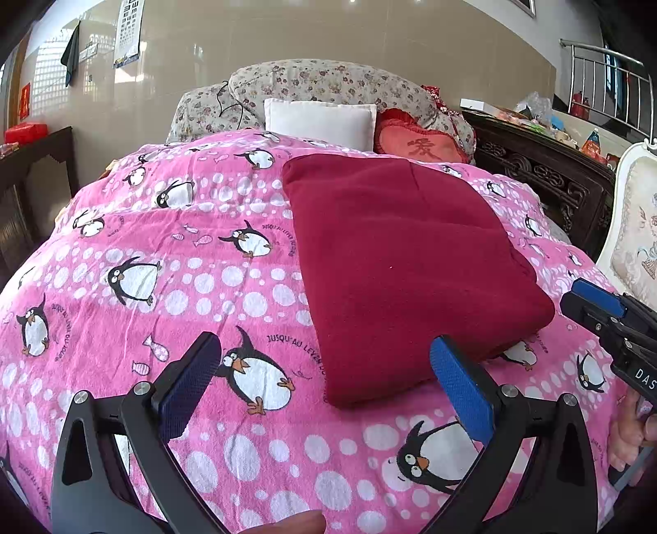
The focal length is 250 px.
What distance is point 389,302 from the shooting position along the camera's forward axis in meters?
0.13

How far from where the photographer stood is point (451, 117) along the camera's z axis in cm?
92.0

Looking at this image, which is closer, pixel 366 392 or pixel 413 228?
pixel 366 392

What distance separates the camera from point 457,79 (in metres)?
1.03

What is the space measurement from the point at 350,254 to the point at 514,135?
1.29 metres

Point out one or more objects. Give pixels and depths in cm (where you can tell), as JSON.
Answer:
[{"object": "pink penguin bedspread", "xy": [164, 263], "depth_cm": 18.8}, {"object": "red heart cushion", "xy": [419, 144], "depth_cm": 81.6}, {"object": "white pillow", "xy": [320, 123], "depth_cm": 75.3}, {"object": "pale chair", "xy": [637, 230]}, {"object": "floral bolster", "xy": [329, 82], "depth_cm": 78.9}, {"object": "dark carved cabinet", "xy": [542, 177]}]

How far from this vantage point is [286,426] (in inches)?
4.45

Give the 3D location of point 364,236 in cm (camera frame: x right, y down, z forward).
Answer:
(2.6, -2.1, 16.7)

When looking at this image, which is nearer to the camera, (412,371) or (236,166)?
(412,371)

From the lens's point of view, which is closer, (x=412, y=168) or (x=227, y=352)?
(x=227, y=352)

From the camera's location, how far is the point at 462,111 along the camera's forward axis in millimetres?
1142

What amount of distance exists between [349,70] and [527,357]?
108.0 cm

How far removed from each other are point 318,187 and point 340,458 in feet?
0.72

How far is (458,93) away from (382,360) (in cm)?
164.7

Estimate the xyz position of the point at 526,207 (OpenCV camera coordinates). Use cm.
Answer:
(46.4, -14.2, 43.7)

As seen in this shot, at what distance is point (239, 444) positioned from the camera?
0.10 m

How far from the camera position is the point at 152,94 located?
0.85 metres

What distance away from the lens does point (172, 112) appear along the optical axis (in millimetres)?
941
